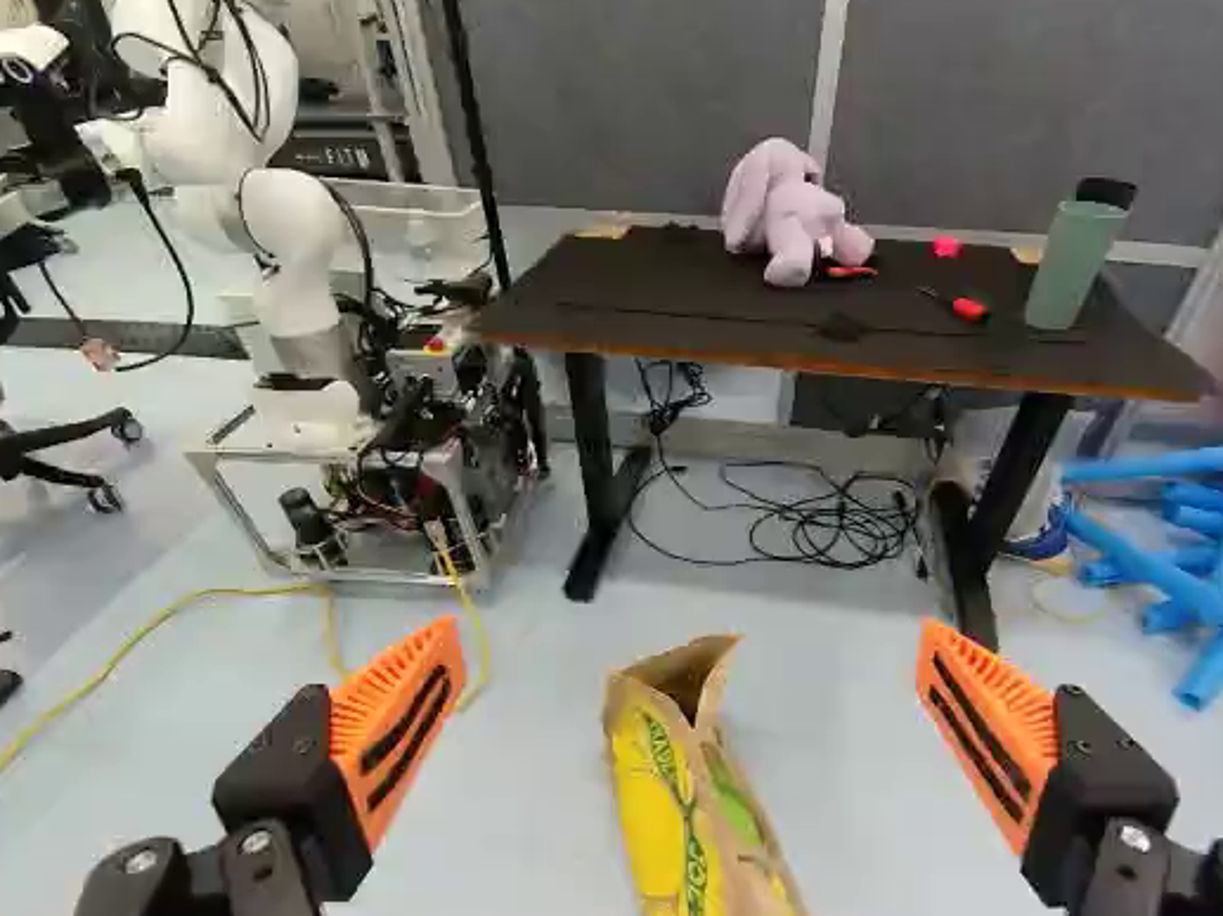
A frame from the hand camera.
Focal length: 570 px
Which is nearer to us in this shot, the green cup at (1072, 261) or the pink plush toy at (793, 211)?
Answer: The green cup is nearer the lens.
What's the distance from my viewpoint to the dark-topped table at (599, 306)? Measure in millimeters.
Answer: Approximately 947 mm.
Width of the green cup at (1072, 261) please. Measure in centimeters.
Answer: That'd be about 8.7 cm.
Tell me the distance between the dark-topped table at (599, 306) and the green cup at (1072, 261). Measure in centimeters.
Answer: roughly 72.0 cm
